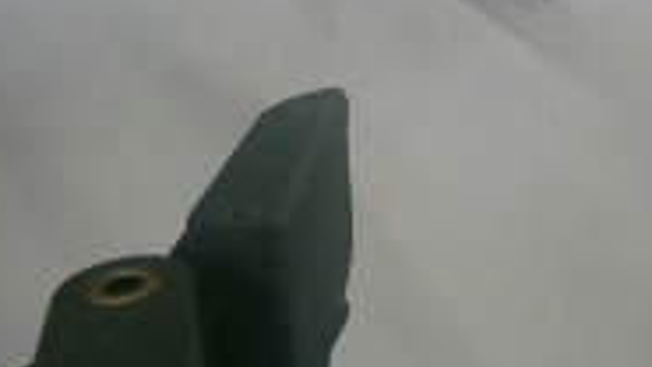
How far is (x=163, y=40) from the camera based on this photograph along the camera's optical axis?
0.868ft

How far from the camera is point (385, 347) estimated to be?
188 mm

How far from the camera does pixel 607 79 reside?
0.215 metres

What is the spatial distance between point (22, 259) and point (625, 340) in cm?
16.1

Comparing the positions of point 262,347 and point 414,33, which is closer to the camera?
point 262,347

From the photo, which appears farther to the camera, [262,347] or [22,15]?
[22,15]

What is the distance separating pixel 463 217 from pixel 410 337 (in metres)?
0.035

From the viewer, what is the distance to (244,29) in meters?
0.259

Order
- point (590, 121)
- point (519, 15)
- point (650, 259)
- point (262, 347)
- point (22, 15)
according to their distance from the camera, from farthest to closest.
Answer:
point (22, 15) > point (519, 15) > point (590, 121) > point (650, 259) > point (262, 347)

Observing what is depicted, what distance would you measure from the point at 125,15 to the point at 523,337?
0.175 m

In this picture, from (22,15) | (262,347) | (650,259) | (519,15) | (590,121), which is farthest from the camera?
(22,15)

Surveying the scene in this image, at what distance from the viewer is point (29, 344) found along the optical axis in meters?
0.212

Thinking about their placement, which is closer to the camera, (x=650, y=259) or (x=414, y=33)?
(x=650, y=259)

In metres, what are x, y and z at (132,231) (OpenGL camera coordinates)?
(-0.052, -0.013, -0.225)

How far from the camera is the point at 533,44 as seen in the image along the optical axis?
0.229m

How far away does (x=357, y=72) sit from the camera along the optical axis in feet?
0.782

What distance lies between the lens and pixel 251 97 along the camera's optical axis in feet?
0.794

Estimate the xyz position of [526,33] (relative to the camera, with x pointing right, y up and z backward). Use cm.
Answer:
(6.3, 4.7, -23.2)

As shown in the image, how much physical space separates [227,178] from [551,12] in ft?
0.581

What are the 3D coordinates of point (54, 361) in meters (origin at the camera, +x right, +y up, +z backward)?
(-0.021, -0.014, -0.068)

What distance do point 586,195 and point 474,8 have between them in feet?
0.259

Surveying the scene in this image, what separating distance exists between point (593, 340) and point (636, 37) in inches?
3.91

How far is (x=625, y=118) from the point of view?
20.7 cm
